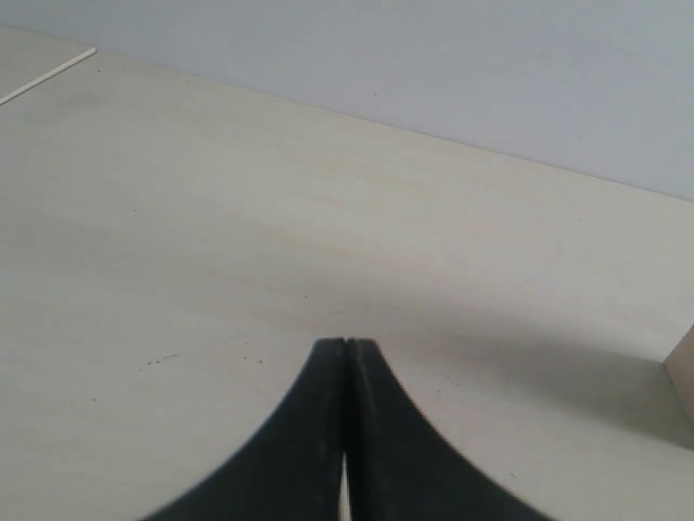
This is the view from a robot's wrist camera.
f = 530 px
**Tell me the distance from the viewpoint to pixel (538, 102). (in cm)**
63.3 cm.

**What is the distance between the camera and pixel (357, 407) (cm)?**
8.9 cm.

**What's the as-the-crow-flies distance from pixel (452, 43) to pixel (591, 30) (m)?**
0.144 m.

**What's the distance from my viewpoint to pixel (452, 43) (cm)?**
60.6 cm.

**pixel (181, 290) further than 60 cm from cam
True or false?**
False.

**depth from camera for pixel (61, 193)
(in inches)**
17.0 in.

